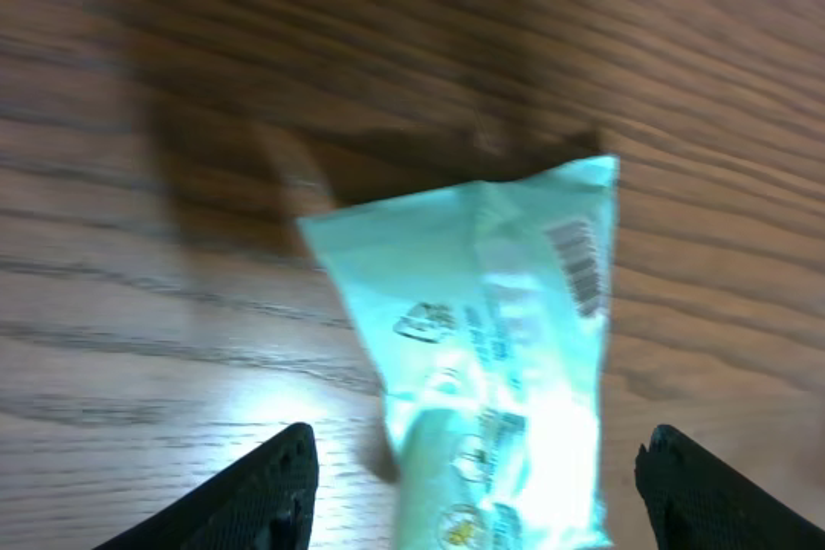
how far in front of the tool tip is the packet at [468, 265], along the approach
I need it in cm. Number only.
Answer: 3.8
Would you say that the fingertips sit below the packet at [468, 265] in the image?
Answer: yes
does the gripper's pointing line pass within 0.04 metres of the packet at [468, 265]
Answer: yes
